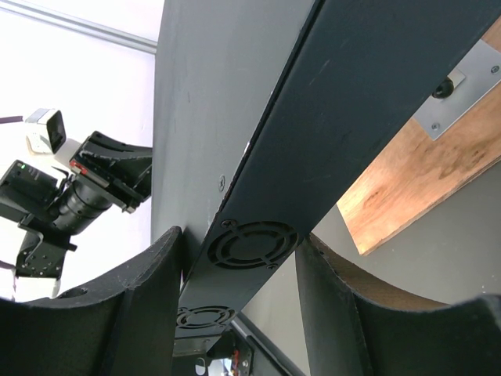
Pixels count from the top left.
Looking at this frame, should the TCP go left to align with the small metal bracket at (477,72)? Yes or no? No.
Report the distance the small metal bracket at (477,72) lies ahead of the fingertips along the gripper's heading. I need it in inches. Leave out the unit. 8.6
